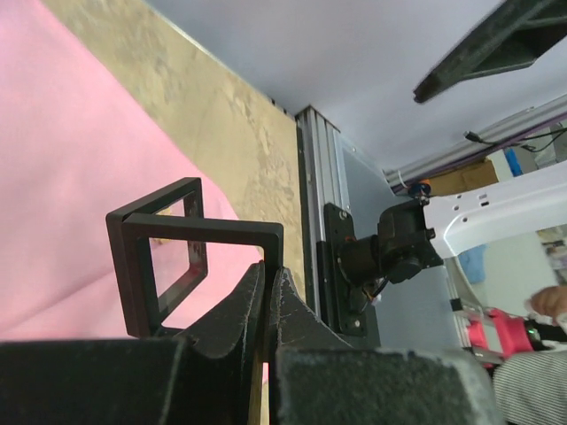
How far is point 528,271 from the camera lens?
7.087 ft

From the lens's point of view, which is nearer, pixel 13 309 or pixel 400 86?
pixel 13 309

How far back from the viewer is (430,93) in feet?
0.38

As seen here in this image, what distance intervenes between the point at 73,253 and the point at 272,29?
1.319 feet

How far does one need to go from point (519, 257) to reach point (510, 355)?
154.8 centimetres

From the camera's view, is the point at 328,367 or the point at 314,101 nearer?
the point at 328,367

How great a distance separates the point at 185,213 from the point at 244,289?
107 mm

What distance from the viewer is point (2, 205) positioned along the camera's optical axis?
0.23 meters

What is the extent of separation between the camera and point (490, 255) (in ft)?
7.56

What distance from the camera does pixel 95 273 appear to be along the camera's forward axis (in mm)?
256

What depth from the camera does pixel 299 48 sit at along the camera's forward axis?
52.1 cm

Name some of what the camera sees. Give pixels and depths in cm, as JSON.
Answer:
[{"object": "shirt", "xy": [72, 159], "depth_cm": 27.0}]

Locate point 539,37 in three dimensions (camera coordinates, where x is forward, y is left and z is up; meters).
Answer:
(0.144, -0.106, 0.075)

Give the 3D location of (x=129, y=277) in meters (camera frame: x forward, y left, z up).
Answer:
(0.157, 0.073, -0.028)

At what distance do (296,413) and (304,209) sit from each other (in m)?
0.49

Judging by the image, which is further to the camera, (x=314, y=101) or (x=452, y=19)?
(x=314, y=101)

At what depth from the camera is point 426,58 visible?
0.54 m

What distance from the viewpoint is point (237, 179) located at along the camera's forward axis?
41.9cm
